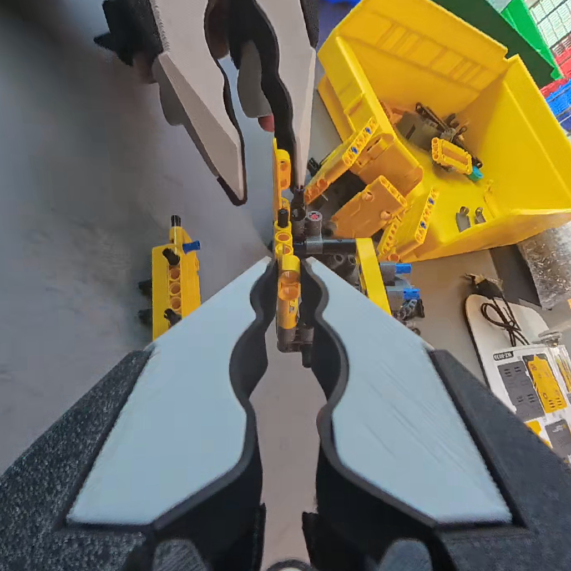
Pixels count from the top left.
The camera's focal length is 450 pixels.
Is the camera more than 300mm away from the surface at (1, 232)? no
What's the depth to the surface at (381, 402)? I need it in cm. 8.1cm
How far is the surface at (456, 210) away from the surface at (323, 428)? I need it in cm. 46.4cm
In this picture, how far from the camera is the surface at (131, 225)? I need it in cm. 24.2cm
